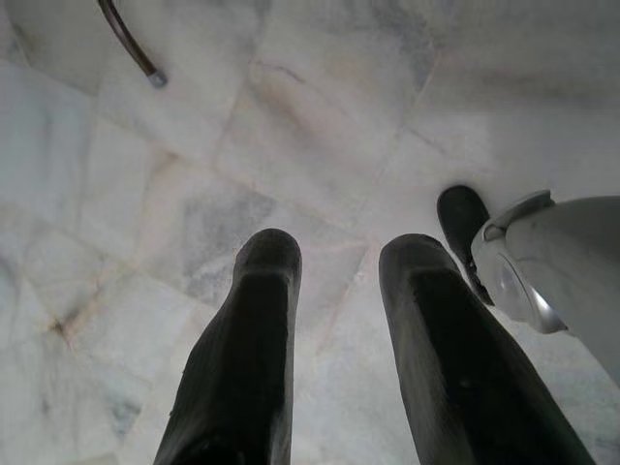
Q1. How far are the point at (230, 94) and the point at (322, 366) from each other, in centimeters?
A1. ~48.2 cm

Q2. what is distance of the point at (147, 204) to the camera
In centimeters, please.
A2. ~71.6 cm

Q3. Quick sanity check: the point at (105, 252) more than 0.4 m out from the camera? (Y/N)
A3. Y

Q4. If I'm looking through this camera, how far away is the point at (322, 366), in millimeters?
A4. ~676 mm

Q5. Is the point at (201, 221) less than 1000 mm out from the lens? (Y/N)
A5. Y

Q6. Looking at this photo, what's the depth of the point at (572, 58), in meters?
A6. ~0.527 m

